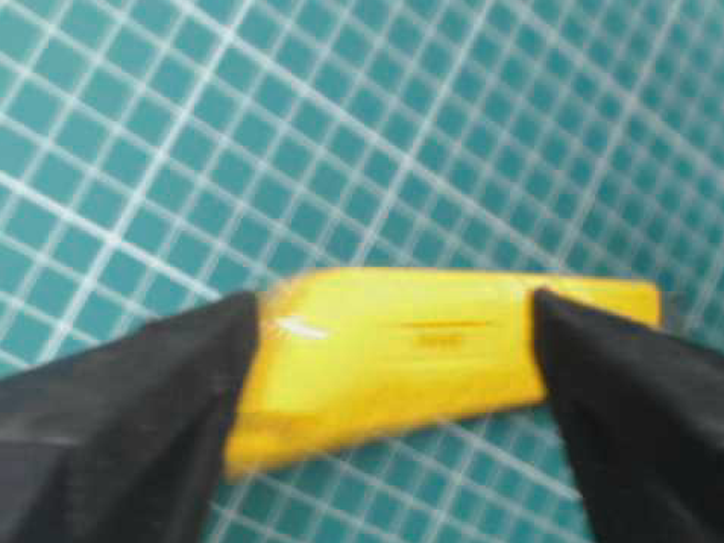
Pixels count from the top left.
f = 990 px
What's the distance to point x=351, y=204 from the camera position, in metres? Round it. Looks like 0.23m.
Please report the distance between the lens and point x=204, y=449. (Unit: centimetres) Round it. Depth: 13cm.
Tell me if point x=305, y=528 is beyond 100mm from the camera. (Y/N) Y.
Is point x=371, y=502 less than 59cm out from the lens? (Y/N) Y.
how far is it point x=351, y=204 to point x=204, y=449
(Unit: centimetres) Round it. About 11cm apart.
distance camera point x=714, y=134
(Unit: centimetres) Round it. Roughly 27cm.
